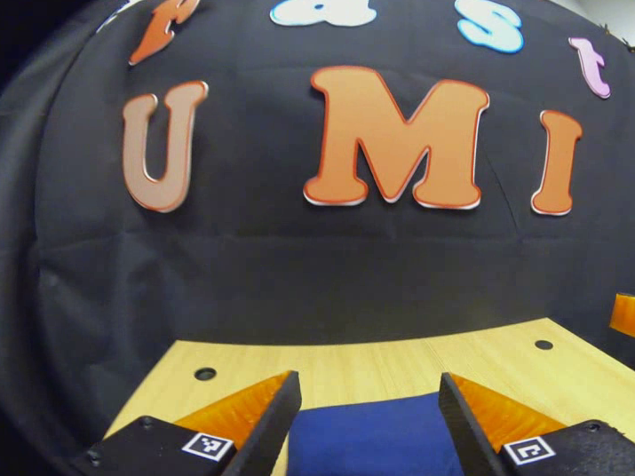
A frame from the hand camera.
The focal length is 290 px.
Could you estimate how far the spot at pixel 461,256 is from the camera? ~22.7 in
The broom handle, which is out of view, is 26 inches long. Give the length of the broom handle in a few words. 26 inches
Farther one, the spot at pixel 440,121 or the wooden table at pixel 374,361? the wooden table at pixel 374,361
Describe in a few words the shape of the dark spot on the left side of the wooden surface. round
Give the depth of the spot at pixel 141,241 relative to the camera. ~22.5 in
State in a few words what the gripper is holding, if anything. nothing
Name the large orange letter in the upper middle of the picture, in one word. M
